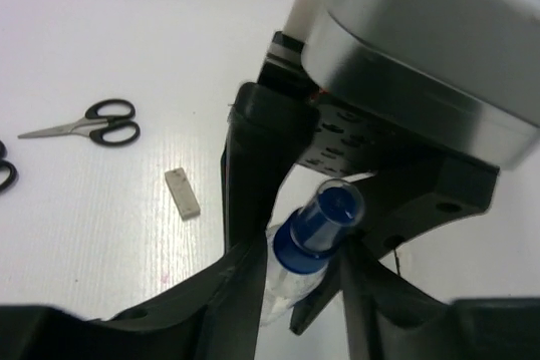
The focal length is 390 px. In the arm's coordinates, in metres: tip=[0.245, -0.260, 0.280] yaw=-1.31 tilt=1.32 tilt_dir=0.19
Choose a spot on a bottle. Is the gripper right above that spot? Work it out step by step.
Bottle: at (302, 245)
Going straight down, the gripper lands at: (302, 240)
Offset right in the image ≈ -0.003 m
Offset up in the image ≈ -0.005 m
Image right, in the arm's axes = (cos(yaw), sin(yaw)) = (cos(-1.31), sin(-1.31)) = (0.258, -0.966)
Image up, in the arm's axes = (-sin(yaw), cos(yaw)) = (0.966, 0.258)
Move = offset right × image right + offset up × image up = -0.003 × (0.258, -0.966) + (-0.005) × (0.966, 0.258) = (-0.006, 0.002) m
Goal = tip + move = (0.245, -0.260) + (-0.006, 0.002) = (0.239, -0.258) m
Length of the move = √((-0.006)² + 0.002²) = 0.006 m
Lined up (within 0.02 m)? 0.006 < 0.02, so yes
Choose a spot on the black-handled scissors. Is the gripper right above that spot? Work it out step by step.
Black-handled scissors: at (110, 122)
Going straight down, the gripper lands at: (302, 240)
Offset right in the image ≈ -0.157 m
Offset up in the image ≈ 0.207 m
Image right, in the arm's axes = (cos(yaw), sin(yaw)) = (cos(-1.31), sin(-1.31)) = (0.258, -0.966)
Image up, in the arm's axes = (-sin(yaw), cos(yaw)) = (0.966, 0.258)
Move = offset right × image right + offset up × image up = -0.157 × (0.258, -0.966) + 0.207 × (0.966, 0.258) = (0.159, 0.205) m
Goal = tip + move = (0.245, -0.260) + (0.159, 0.205) = (0.404, -0.055) m
Length of the move = √(0.159² + 0.205²) = 0.259 m
Lined up (within 0.02 m)? 0.259 ≥ 0.02, so no
